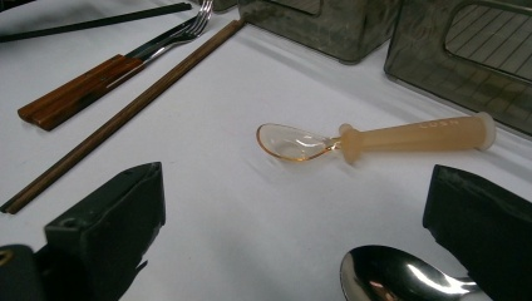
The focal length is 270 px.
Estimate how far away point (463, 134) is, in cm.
14.7
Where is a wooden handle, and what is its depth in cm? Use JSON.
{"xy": [59, 104], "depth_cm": 21.8}
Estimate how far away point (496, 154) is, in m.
0.151
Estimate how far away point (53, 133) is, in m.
0.211
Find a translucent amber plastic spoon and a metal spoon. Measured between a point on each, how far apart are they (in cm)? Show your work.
Translucent amber plastic spoon: pixel (461, 133), depth: about 14.7 cm
Metal spoon: pixel (384, 275), depth: about 10.3 cm
Offset in the image plane: about 8.3 cm
Depth offset = 14.7 - 10.3 = 4.4 cm
Straight-line distance = sqrt(offset in the image plane^2 + depth offset^2) = sqrt(8.3^2 + 4.4^2) = 9.4 cm
